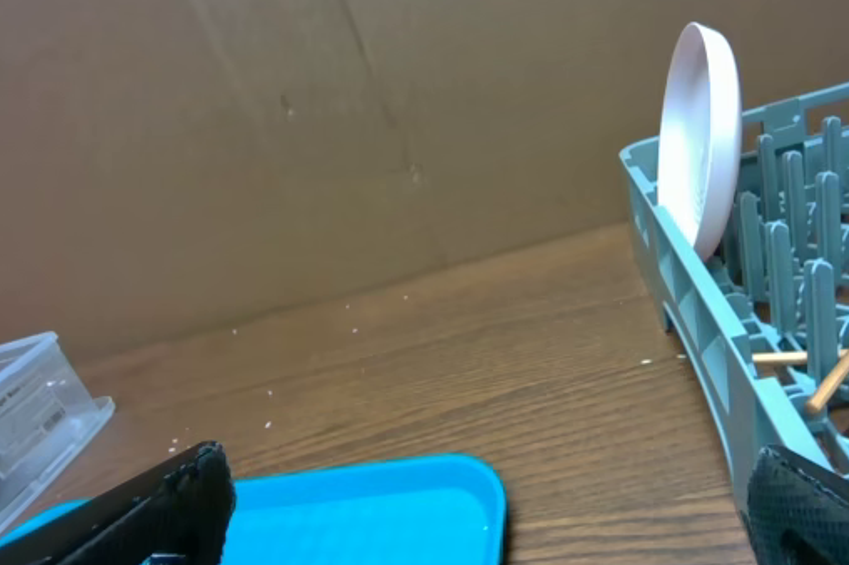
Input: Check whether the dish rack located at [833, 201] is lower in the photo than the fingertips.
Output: no
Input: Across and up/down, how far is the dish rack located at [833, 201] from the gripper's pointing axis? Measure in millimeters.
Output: right: 234 millimeters, down: 37 millimeters
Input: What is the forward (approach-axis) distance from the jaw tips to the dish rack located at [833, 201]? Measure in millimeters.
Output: 286 millimeters
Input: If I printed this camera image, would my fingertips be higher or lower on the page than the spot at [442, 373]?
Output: lower
